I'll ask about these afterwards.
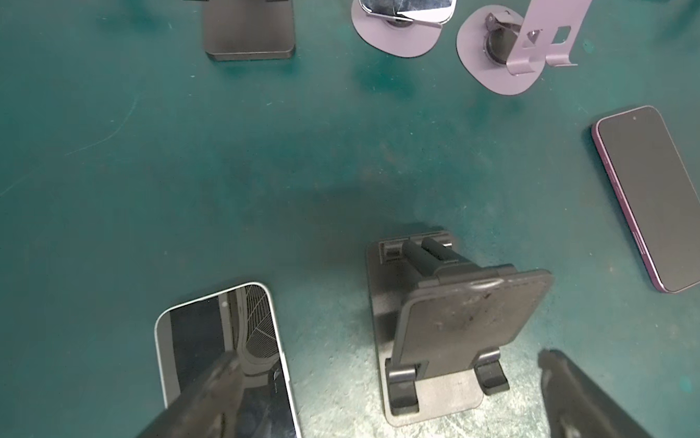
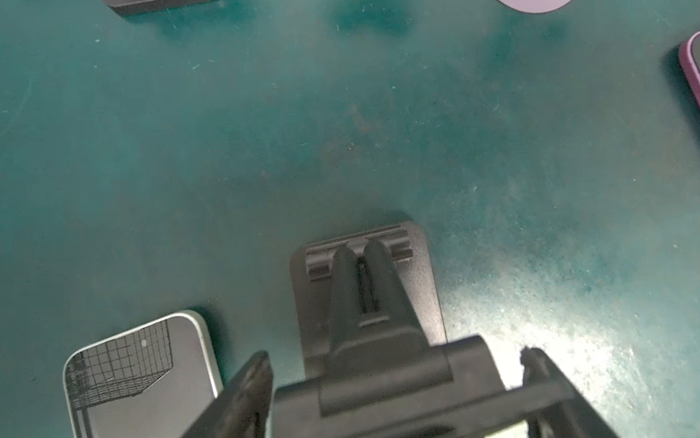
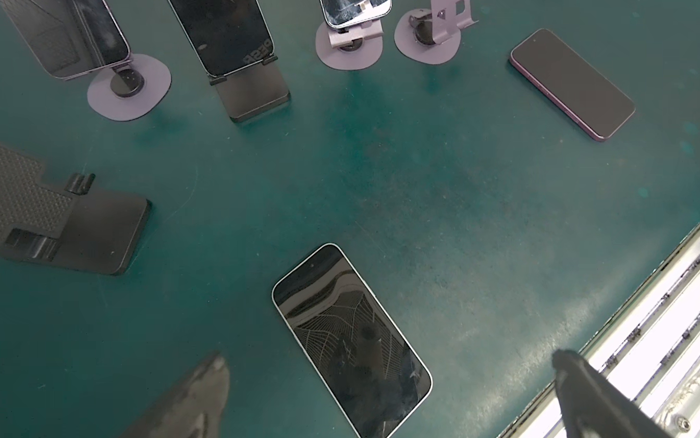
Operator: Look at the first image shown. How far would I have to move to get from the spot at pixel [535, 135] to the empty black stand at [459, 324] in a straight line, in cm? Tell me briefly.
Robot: 20.1 cm or so.
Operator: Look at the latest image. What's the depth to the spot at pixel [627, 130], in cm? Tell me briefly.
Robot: 36.1 cm from the camera.
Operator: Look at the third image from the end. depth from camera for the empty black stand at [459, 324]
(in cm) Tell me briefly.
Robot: Around 16.4 cm.
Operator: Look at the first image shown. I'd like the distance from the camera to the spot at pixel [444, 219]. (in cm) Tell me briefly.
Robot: That's 27.3 cm.
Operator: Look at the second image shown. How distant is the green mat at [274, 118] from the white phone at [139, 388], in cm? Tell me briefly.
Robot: Estimated: 14.7 cm.
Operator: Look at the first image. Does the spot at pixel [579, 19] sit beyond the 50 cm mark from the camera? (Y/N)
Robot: N
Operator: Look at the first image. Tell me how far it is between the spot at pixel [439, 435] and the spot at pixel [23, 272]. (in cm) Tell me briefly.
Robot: About 29.0 cm, straight-line.
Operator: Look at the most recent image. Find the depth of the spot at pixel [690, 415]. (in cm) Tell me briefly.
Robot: About 28.2 cm from the camera.
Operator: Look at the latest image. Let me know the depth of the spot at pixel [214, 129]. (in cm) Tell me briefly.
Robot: The spot at pixel [214, 129] sits about 39.2 cm away.
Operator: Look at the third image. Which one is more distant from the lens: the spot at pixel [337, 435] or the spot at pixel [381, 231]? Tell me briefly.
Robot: The spot at pixel [381, 231] is the farther one.
